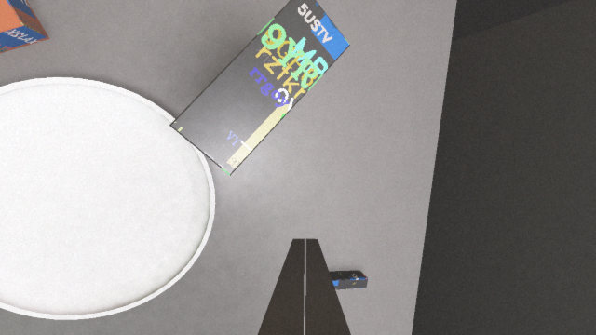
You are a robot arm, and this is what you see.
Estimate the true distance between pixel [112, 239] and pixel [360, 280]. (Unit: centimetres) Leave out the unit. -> 30
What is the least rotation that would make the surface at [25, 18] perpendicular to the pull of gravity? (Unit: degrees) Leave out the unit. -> 90
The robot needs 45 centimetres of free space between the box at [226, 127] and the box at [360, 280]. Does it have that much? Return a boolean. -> false
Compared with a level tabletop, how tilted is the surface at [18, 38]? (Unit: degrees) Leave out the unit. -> 90
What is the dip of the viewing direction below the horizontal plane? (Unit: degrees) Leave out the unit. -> 70
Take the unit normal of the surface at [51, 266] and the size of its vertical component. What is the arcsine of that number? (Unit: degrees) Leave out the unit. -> 90
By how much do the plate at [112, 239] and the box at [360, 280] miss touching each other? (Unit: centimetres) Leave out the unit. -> 17
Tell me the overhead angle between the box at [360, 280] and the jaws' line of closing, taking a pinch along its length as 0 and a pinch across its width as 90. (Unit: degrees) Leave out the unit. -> 8
